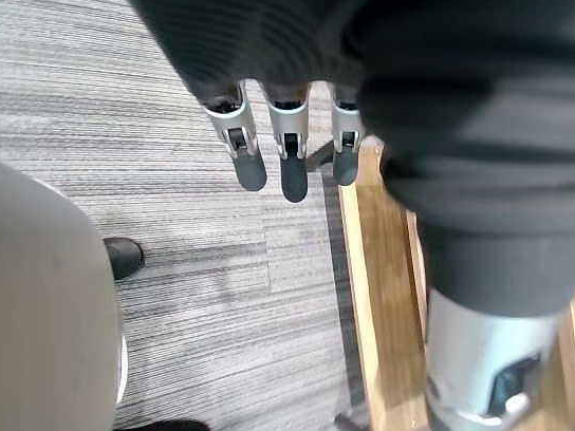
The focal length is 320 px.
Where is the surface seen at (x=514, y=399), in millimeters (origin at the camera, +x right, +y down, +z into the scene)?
(50, 41, 64)

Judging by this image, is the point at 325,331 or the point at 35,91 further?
the point at 325,331

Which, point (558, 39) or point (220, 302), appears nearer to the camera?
point (558, 39)

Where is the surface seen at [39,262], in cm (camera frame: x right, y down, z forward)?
(-10.9, 2.1, 15.1)

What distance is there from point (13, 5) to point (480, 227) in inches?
27.62

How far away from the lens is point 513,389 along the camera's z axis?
0.208 feet

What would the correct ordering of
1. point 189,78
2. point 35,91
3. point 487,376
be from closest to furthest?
1. point 487,376
2. point 189,78
3. point 35,91

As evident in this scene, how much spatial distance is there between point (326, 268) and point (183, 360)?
0.309 m

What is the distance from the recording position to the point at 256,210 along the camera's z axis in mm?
611

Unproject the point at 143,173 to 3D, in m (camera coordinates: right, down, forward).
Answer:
(-0.232, -0.067, 0.549)

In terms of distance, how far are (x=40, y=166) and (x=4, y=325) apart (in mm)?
467

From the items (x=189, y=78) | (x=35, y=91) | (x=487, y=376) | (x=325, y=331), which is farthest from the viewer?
(x=325, y=331)

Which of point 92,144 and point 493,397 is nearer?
point 493,397

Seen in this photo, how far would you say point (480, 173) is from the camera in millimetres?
53

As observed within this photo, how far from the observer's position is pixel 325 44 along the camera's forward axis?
69 mm

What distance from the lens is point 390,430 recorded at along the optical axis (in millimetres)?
531

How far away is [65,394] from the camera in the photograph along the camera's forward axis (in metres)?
0.143

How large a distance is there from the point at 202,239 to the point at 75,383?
0.421 m

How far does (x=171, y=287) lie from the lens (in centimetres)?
54.0

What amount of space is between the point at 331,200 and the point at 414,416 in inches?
17.69

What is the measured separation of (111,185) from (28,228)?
0.411m

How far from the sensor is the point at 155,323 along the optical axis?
20.66 inches

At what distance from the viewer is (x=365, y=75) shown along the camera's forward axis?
0.067m
